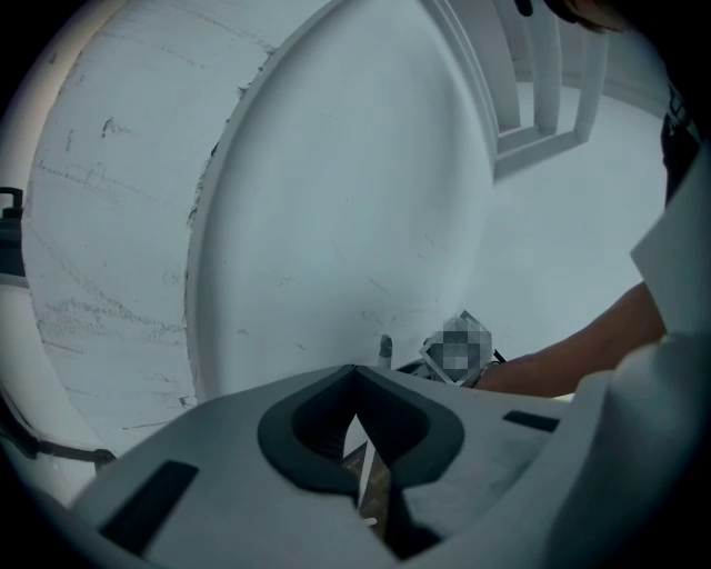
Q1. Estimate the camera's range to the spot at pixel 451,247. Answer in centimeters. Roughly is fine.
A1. 42

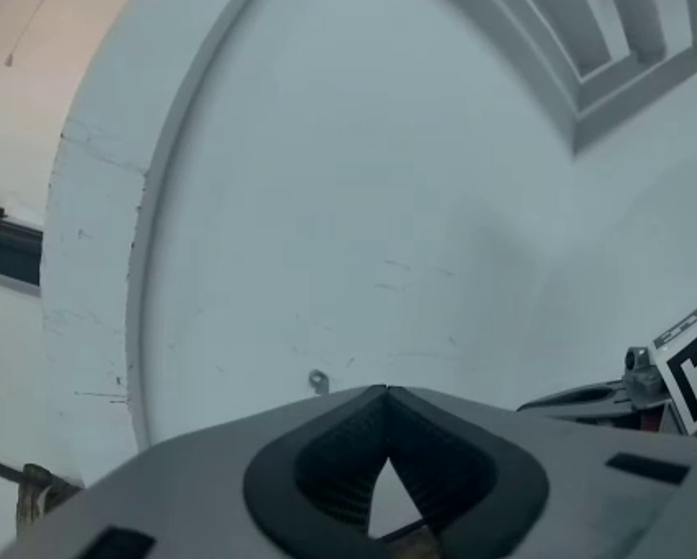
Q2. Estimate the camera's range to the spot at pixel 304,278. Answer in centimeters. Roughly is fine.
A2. 34

